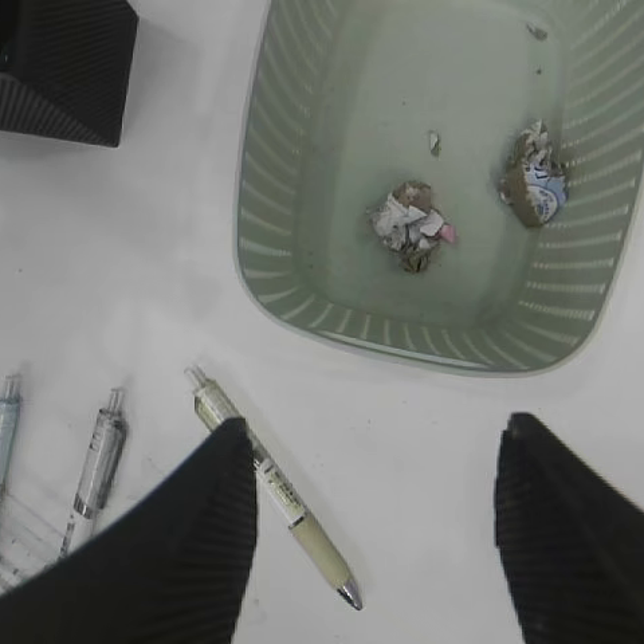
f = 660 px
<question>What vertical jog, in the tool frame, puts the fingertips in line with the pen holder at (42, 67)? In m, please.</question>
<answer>Up 0.048 m.</answer>
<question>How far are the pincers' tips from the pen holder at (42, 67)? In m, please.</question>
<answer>0.218 m.</answer>
